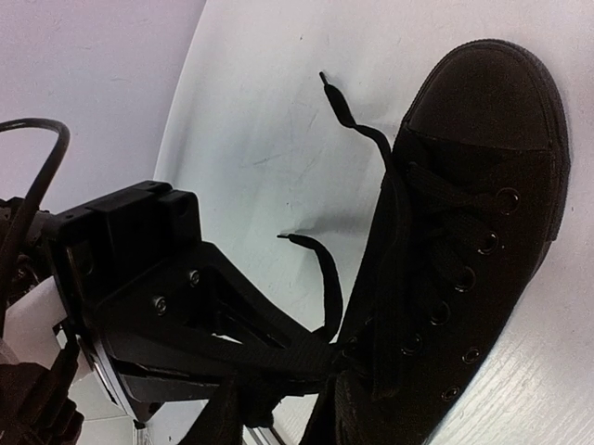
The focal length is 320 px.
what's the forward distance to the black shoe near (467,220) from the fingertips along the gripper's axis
3.3 centimetres
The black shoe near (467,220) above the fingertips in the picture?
yes
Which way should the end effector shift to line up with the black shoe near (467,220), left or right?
right
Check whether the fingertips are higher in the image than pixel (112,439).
yes
